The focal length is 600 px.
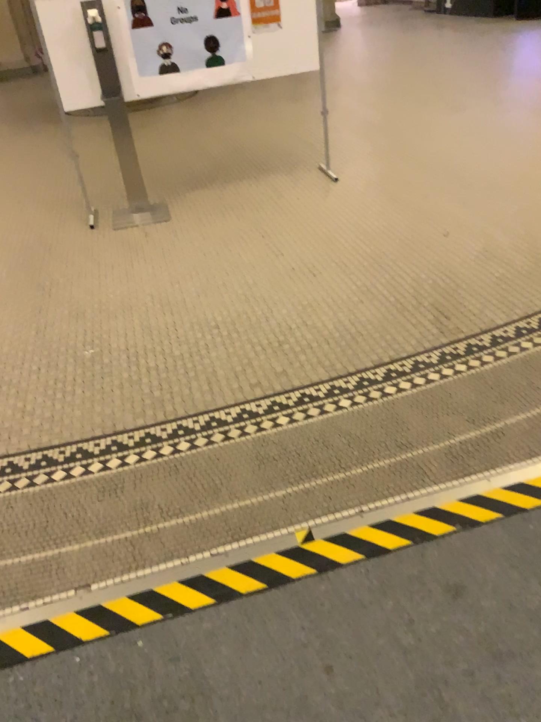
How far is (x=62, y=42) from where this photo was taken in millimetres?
3744

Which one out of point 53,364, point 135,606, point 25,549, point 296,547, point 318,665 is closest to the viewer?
point 318,665

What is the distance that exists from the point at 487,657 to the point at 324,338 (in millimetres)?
1519

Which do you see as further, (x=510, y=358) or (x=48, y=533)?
(x=510, y=358)

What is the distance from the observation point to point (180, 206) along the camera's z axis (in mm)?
4551

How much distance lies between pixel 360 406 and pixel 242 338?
74 centimetres

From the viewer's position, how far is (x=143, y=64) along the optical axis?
3939 mm

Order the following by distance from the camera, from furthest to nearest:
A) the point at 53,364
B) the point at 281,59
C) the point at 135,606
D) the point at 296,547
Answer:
the point at 281,59, the point at 53,364, the point at 296,547, the point at 135,606

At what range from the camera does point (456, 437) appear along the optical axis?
2039 millimetres

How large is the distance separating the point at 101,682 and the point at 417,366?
1.58 metres

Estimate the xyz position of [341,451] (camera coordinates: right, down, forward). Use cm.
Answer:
(25, 34, 205)

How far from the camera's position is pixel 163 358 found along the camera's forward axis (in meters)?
2.68

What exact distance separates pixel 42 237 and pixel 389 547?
3.53 meters

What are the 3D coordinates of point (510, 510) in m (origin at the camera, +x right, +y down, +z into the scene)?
(0.70, 0.46, 1.74)

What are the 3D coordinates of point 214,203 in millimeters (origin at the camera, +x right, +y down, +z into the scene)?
(-417, -1136, 4520)

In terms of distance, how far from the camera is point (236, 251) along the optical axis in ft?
12.0

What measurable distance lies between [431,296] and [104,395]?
5.22 feet

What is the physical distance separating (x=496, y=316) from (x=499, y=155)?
2.57m

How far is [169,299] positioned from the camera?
319 cm

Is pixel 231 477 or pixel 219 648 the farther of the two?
pixel 231 477

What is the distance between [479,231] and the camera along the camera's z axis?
3.48 metres

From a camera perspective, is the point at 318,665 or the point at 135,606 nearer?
the point at 318,665

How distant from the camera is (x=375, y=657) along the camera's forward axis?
1.42 metres
